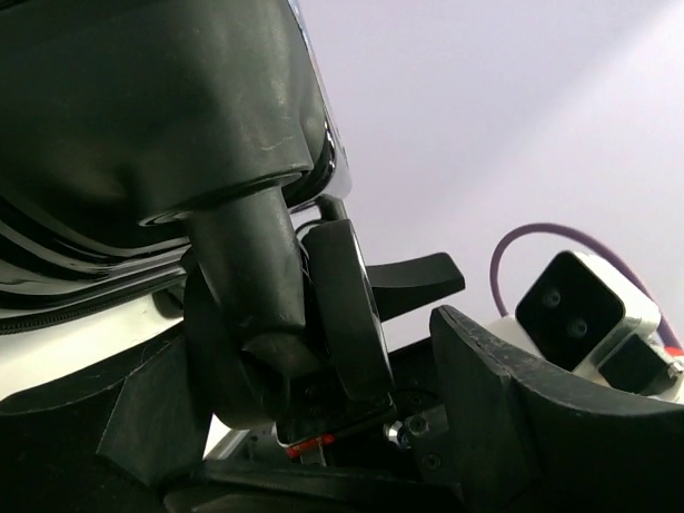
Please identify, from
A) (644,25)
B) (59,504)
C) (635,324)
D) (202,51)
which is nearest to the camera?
(59,504)

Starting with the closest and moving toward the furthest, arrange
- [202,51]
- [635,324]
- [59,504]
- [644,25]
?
[59,504]
[202,51]
[635,324]
[644,25]

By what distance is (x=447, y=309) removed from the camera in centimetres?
13.4

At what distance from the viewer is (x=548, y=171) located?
2.356 feet

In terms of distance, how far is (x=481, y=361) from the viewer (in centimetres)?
9.7

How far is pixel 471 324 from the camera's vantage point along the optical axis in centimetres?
11.9

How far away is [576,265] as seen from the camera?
0.617 feet

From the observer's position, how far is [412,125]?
77.7cm

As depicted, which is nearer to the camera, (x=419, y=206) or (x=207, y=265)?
(x=207, y=265)

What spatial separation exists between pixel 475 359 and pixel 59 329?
333 millimetres

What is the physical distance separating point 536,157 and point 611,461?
2.484 ft

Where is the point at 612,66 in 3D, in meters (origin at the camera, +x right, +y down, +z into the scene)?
(0.435, -0.307, 0.687)

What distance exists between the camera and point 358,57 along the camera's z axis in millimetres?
792

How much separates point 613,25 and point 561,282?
712 millimetres

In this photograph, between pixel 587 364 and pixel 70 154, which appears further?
pixel 587 364

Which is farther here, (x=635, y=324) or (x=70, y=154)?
(x=635, y=324)

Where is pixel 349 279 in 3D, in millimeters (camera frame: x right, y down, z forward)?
(2, 6, 125)

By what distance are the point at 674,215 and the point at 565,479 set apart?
0.791 m

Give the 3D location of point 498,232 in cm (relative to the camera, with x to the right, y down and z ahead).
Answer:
(26.7, -4.4, 74.2)

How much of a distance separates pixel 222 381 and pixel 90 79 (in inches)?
3.03

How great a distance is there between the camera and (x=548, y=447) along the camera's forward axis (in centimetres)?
6.5

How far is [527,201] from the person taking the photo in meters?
0.728

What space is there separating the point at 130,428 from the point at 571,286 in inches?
6.95
